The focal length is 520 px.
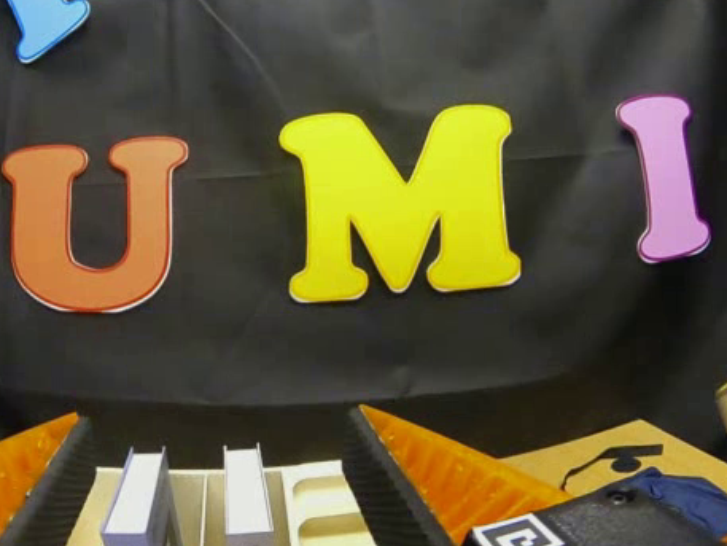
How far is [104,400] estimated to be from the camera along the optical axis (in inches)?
25.86

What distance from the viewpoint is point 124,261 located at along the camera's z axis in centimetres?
64.2

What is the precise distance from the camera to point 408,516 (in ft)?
0.329

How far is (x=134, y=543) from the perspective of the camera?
27.7 cm

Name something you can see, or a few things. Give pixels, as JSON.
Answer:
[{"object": "schoolbag", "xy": [691, 499]}]

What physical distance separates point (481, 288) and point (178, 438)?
507mm

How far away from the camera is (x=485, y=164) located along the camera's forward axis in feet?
2.324

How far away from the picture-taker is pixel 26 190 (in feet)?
1.945

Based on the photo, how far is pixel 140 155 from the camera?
0.629 m

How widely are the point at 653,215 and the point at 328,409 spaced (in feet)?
1.969

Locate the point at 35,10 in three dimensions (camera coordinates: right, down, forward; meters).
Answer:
(-0.515, -0.486, 0.585)

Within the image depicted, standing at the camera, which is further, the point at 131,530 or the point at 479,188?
the point at 479,188

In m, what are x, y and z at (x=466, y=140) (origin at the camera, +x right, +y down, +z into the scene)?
(0.158, -0.209, 0.702)

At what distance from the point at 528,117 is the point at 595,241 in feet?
0.770

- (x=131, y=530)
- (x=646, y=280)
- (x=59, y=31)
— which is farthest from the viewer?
(x=646, y=280)

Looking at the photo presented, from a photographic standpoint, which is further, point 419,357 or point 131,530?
point 419,357

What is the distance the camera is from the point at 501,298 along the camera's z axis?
73.0cm

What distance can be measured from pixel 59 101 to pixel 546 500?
0.779 m
